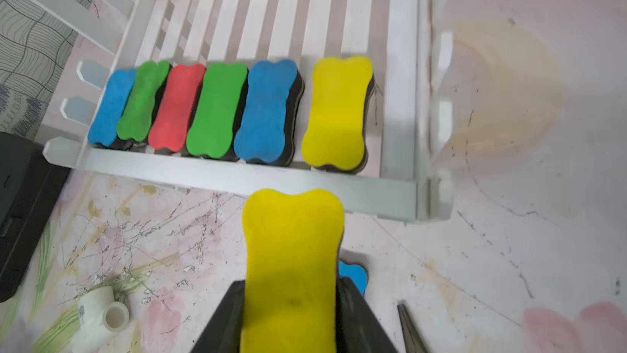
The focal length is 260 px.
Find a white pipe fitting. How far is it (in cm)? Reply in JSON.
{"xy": [102, 314], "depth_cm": 31.0}
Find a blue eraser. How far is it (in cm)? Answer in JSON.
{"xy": [102, 134], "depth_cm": 22.7}
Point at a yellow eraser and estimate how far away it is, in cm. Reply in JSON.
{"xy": [334, 143], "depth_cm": 15.4}
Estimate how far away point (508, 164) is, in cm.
24.9
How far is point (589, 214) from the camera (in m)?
0.22
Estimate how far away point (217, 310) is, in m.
0.08
